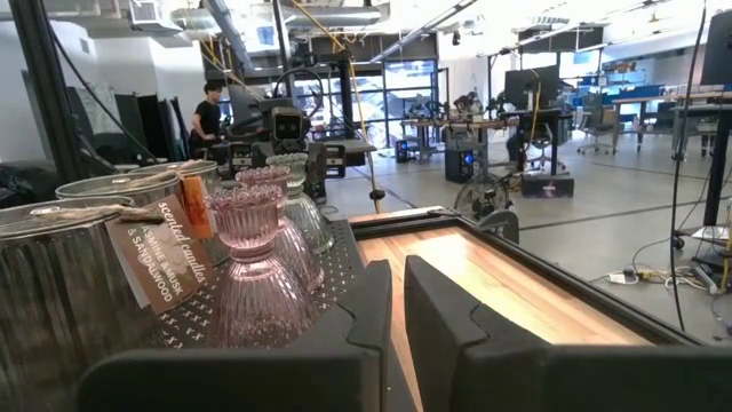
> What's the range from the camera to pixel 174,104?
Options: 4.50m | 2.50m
4.50m
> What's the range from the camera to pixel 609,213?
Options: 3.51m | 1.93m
3.51m
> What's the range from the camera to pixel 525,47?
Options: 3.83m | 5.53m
5.53m
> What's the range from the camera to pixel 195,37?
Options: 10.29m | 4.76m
4.76m
